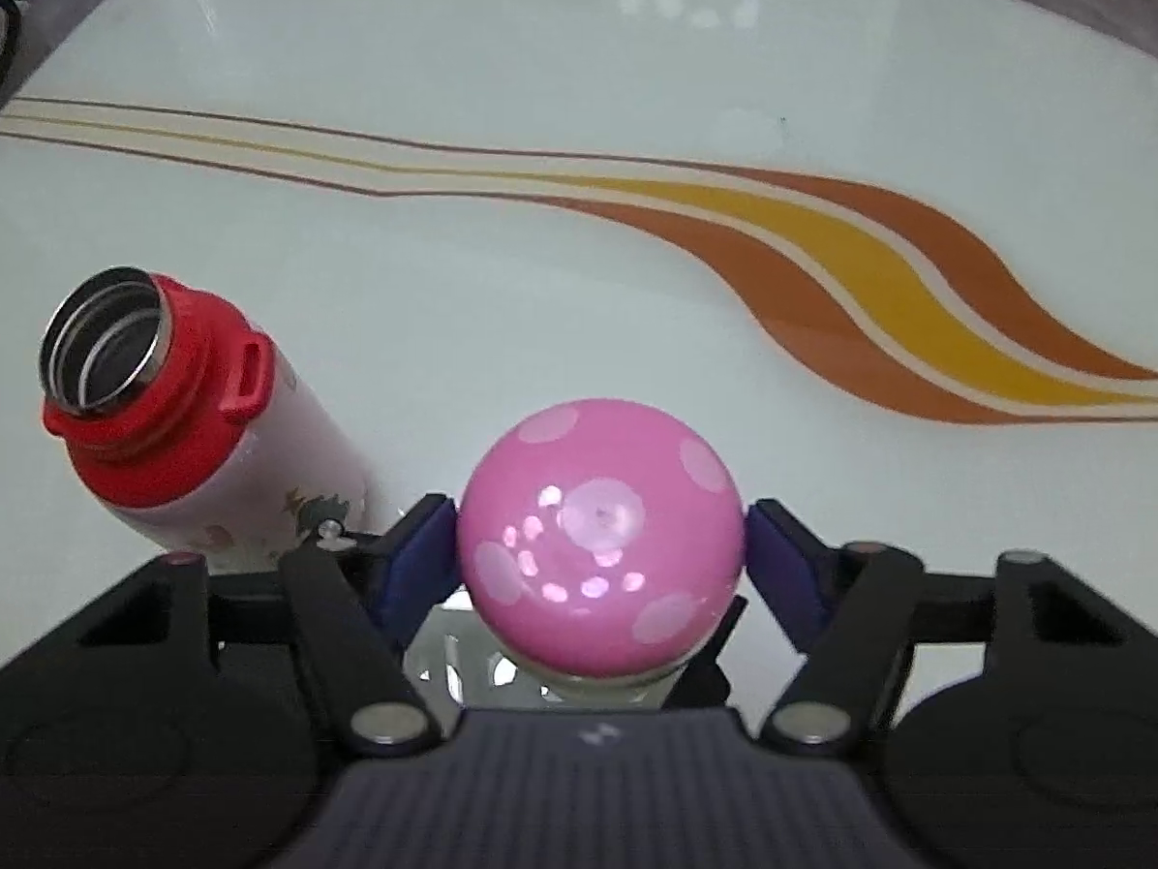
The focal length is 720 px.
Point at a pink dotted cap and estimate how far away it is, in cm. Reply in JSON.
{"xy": [597, 530], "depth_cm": 12.7}
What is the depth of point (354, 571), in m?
0.10
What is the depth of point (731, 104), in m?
0.38
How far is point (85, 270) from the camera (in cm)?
33.9
